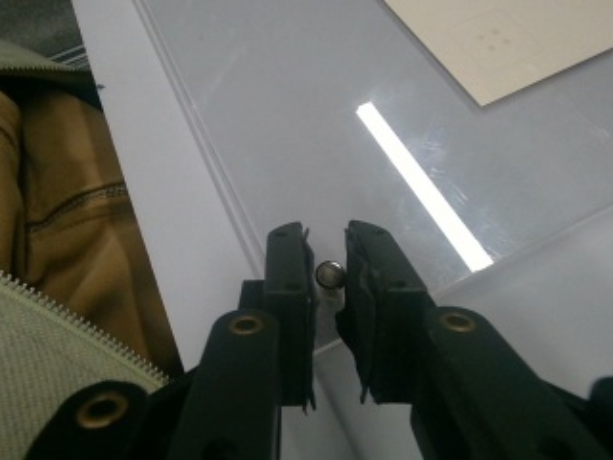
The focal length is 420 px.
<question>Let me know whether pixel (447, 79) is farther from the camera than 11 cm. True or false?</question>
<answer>true</answer>
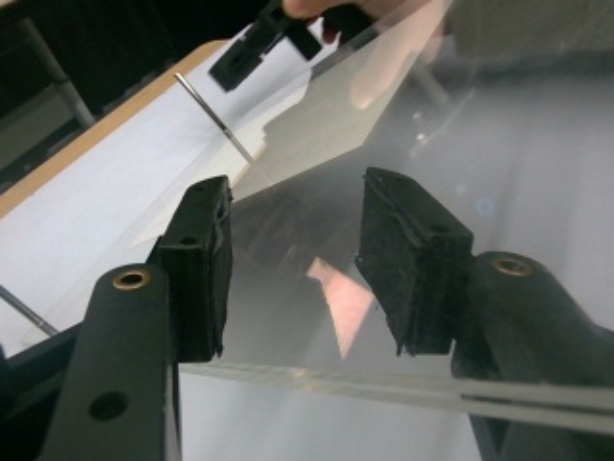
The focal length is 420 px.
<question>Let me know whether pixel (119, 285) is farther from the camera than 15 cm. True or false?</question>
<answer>false</answer>
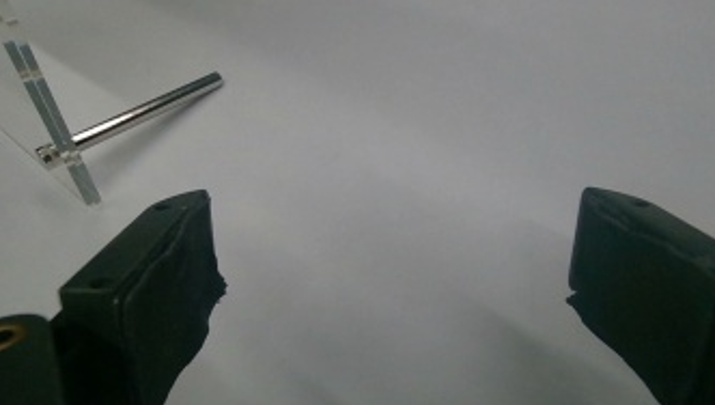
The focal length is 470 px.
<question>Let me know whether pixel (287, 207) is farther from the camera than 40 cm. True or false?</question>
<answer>false</answer>
